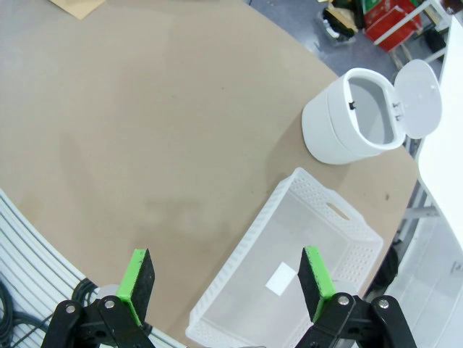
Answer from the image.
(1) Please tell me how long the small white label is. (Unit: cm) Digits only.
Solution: 5.1
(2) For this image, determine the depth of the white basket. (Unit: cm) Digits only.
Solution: 40.2
